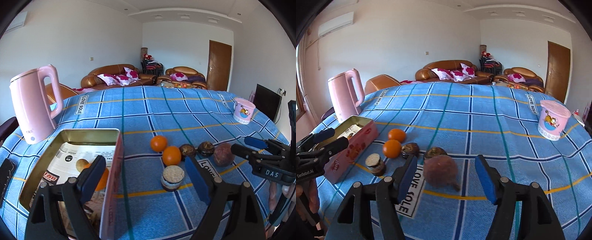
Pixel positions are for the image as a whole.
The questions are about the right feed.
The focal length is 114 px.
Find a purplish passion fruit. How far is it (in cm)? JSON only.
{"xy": [440, 171], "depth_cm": 13.3}
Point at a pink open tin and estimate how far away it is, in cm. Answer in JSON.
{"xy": [357, 142], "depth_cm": 20.2}
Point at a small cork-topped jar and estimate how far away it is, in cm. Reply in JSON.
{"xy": [375, 164], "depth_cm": 15.6}
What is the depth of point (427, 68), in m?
2.314
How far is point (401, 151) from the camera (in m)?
0.199
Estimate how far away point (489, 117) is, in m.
0.300
